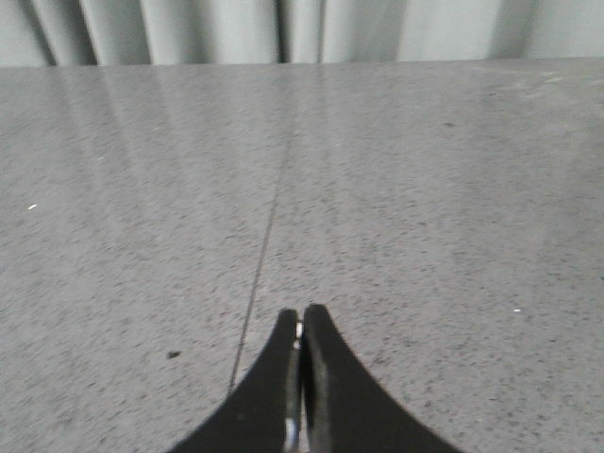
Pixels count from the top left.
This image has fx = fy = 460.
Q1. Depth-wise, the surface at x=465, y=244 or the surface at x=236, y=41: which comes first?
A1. The surface at x=465, y=244

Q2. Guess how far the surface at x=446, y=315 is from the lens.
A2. 29.9 cm

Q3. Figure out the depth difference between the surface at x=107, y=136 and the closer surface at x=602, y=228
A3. 16.3 cm

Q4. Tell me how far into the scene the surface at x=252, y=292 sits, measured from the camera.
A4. 32.3 cm

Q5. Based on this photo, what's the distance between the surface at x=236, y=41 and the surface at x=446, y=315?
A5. 51.0 cm

